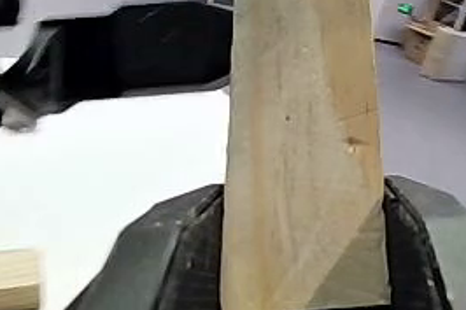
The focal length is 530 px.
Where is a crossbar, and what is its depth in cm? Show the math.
Pixel: (305, 58)
Edge pixels: (232, 69), (376, 72)
Span in pixels = √((376 - 232)² + (72 - 69)²) = 144 px
Actual span ≈ 2.8 cm
Distance = focal length × actual span / span in pixels = 530 × 2.8 / 144 = 10.3 cm
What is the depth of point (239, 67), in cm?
10.5
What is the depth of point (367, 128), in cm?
10.1
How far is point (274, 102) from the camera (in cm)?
10.2
